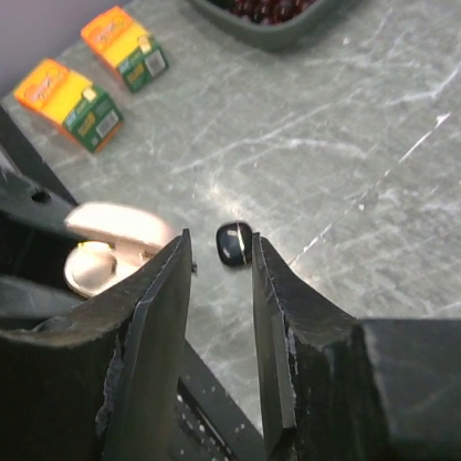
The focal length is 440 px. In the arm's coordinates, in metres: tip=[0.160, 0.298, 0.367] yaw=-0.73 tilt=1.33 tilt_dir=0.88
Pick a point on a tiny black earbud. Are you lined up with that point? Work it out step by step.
Tiny black earbud: pixel (232, 244)
Where the gripper would land if it went straight down: (289, 353)
Gap right in the picture ≈ -0.057 m
Gap up in the picture ≈ 0.115 m
Picture right, in the arm's axes = (cos(yaw), sin(yaw)) = (cos(-0.73), sin(-0.73)) = (0.745, -0.667)
Picture up, in the arm's axes = (-sin(yaw), cos(yaw)) = (0.667, 0.745)
Move = gap right * picture right + gap up * picture up = -0.057 * (0.745, -0.667) + 0.115 * (0.667, 0.745) = (0.034, 0.124) m
Goal = tip + move = (0.160, 0.298) + (0.034, 0.124) = (0.194, 0.422) m
Length of the move = sqrt(0.034^2 + 0.124^2) = 0.129 m
Lined up (within 0.02 m)? 0.129 >= 0.02, so no
